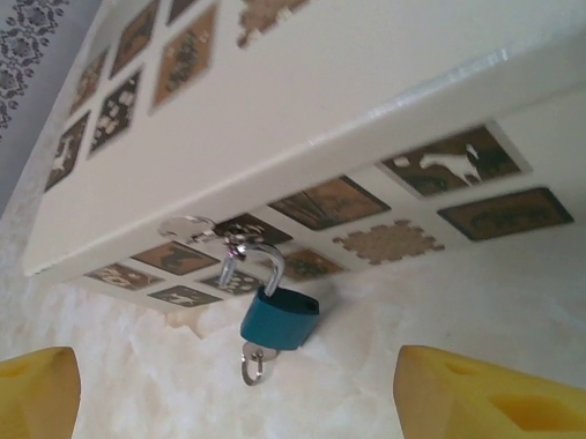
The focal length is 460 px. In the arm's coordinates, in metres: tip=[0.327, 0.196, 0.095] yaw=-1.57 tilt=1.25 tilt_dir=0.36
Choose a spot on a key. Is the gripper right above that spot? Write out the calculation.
Key: at (254, 362)
Where the gripper would land: (427, 422)
Error right in the picture: about -0.072 m
Error up in the picture: about 0.034 m
Picture right, in the arm's axes = (cos(yaw), sin(yaw)) = (cos(-1.57), sin(-1.57)) = (0.001, -1.000)
Picture up, in the arm's axes = (-sin(yaw), cos(yaw)) = (1.000, 0.001)
Move = error right * picture right + error up * picture up = -0.072 * (0.001, -1.000) + 0.034 * (1.000, 0.001) = (0.034, 0.072) m
New position = tip + move = (0.327, 0.196) + (0.034, 0.072) = (0.361, 0.268) m
Length of the move = sqrt(0.034^2 + 0.072^2) = 0.080 m
Lined up (within 0.02 m)? 0.080 >= 0.02, so no
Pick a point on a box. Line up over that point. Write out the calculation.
Box: at (408, 54)
Where the gripper would land: (427, 422)
Error right in the picture: about 0.053 m (as if seen from straight overhead; perspective puts the point's pixel left of the landing spot)
Error up in the picture: about 0.050 m
Picture right, in the arm's axes = (cos(yaw), sin(yaw)) = (cos(-1.57), sin(-1.57)) = (0.001, -1.000)
Picture up, in the arm's axes = (-sin(yaw), cos(yaw)) = (1.000, 0.001)
Move = error right * picture right + error up * picture up = 0.053 * (0.001, -1.000) + 0.050 * (1.000, 0.001) = (0.050, -0.053) m
New position = tip + move = (0.327, 0.196) + (0.050, -0.053) = (0.377, 0.143) m
Length of the move = sqrt(0.050^2 + (-0.053)^2) = 0.073 m
Lined up to begin with (within 0.02 m)? 0.073 >= 0.02, so no
